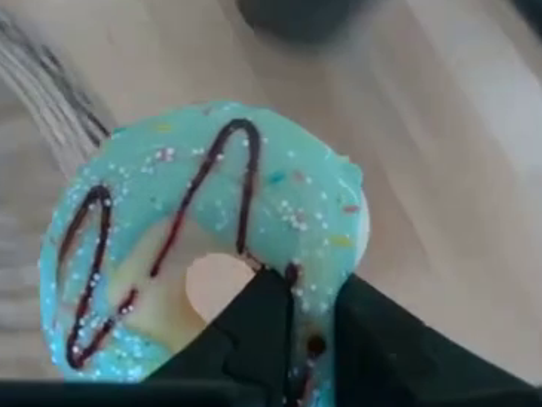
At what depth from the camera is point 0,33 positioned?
10.14 inches

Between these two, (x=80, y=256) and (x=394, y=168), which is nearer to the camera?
(x=80, y=256)

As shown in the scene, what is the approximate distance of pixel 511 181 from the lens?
1.073 feet

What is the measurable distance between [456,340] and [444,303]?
20 millimetres

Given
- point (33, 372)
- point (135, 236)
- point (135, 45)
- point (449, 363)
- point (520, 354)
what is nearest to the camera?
point (449, 363)

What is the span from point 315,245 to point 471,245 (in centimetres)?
22.2

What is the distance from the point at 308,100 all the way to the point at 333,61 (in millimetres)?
43

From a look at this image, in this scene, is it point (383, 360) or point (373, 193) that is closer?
point (383, 360)

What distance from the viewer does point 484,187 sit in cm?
31.7

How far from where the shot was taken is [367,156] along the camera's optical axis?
301mm

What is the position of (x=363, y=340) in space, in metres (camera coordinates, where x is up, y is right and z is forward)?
(-0.021, 0.014, 0.075)

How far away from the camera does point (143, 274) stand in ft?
0.361

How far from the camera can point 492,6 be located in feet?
1.359

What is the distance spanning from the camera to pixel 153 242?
0.110 m

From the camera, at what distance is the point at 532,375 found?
26.1 centimetres

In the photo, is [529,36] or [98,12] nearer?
[98,12]

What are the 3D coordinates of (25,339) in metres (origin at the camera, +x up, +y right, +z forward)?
(-0.056, -0.101, 0.193)

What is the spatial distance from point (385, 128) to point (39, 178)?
8.22 inches

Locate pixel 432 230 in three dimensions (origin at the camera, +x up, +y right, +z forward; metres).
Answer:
(-0.016, 0.095, 0.288)

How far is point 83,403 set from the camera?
3.4cm

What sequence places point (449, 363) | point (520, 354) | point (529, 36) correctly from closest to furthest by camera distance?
point (449, 363)
point (520, 354)
point (529, 36)

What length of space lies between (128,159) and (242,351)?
0.202 feet
